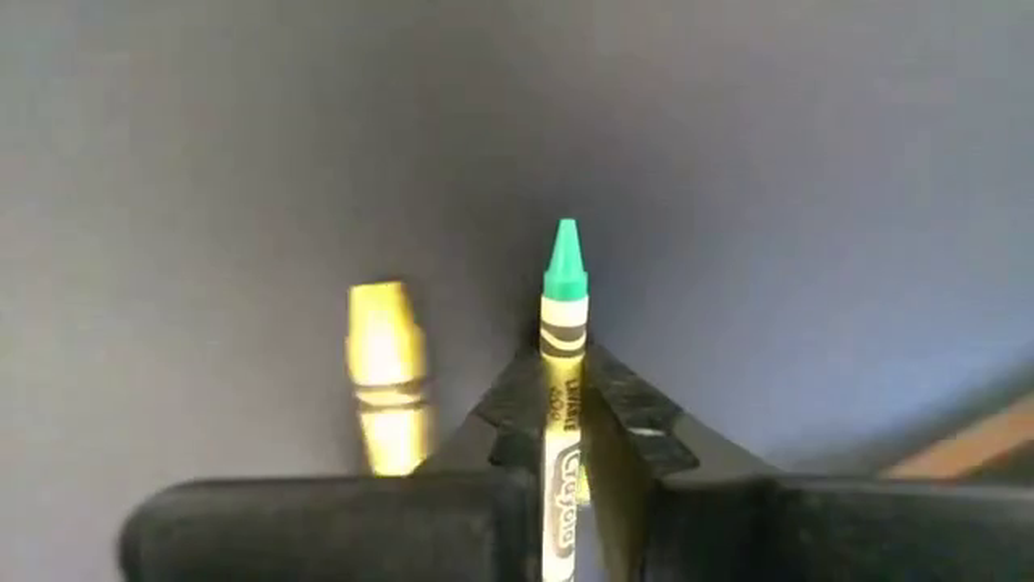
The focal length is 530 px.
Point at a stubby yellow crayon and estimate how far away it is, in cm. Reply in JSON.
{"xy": [385, 337], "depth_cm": 10.3}
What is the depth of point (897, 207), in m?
0.11
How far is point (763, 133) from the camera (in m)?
0.10
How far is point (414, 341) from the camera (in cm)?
10.6
